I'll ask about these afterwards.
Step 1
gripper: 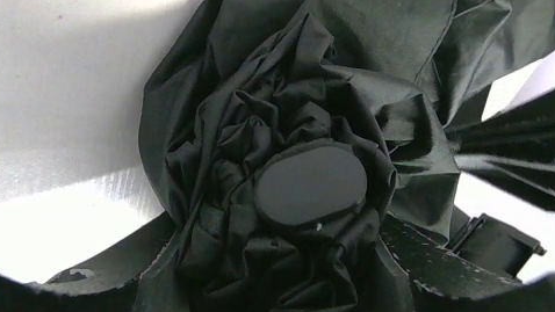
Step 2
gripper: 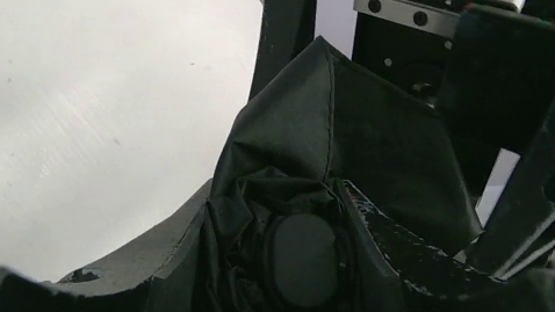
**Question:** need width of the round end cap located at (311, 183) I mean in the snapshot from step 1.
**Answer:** about 0.015 m

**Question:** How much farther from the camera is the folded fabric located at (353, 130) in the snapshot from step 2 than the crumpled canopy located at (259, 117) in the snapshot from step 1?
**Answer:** 0.040 m

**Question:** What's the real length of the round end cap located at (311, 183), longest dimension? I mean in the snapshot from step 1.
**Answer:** about 0.023 m

